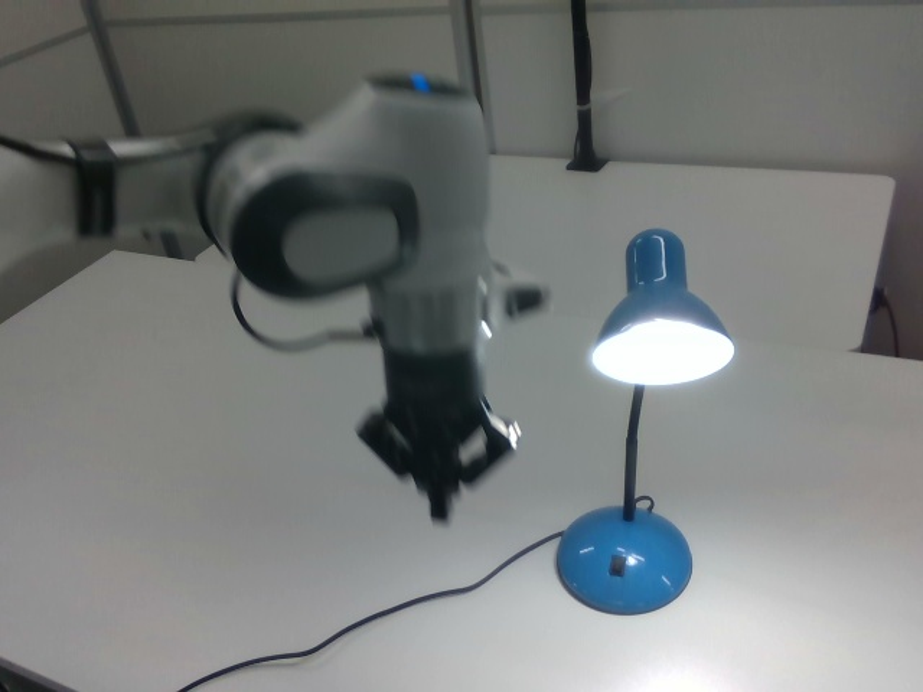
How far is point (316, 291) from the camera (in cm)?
52.6
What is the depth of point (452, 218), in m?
0.551
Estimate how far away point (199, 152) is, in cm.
57.6
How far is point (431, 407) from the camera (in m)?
0.620
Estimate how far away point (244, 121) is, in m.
0.576
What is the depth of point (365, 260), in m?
0.522
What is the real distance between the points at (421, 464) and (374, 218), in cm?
23.1
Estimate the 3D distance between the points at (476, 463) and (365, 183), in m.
0.269
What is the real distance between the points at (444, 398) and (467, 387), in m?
0.019
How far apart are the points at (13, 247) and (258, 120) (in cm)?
17.0
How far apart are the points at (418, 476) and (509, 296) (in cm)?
17.2
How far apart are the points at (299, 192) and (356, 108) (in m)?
0.066
